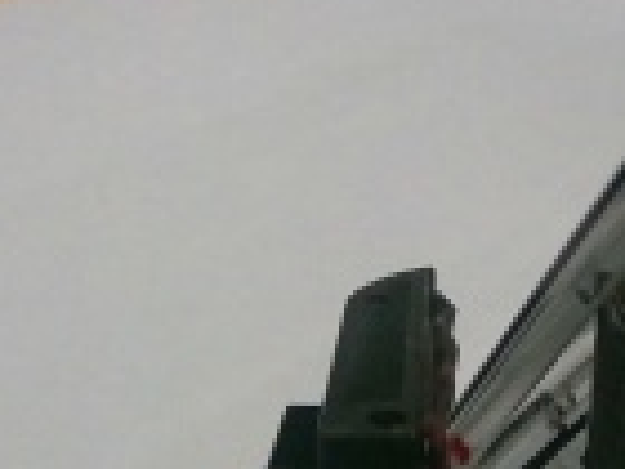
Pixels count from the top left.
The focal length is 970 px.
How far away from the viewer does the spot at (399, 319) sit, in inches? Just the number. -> 3.6
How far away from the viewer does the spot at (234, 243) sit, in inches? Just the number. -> 10.0
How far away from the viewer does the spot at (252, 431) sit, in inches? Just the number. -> 7.8
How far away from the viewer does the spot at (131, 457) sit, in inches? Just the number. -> 7.6
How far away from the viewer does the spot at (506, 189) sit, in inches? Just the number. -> 10.8
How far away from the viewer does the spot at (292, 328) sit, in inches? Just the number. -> 8.9
